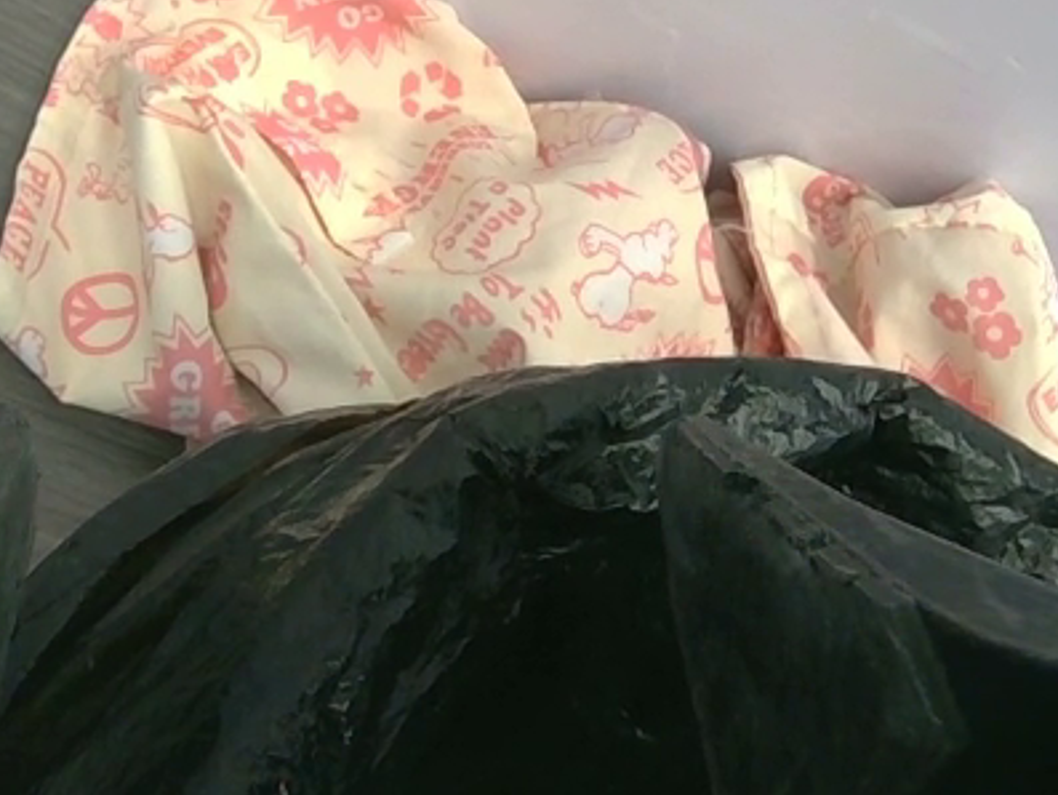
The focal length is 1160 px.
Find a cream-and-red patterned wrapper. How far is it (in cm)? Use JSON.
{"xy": [310, 225], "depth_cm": 38.6}
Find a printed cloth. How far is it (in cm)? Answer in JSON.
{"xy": [915, 292], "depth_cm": 43.1}
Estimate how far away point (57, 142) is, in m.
0.406
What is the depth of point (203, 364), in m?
0.374
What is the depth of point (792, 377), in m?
0.166
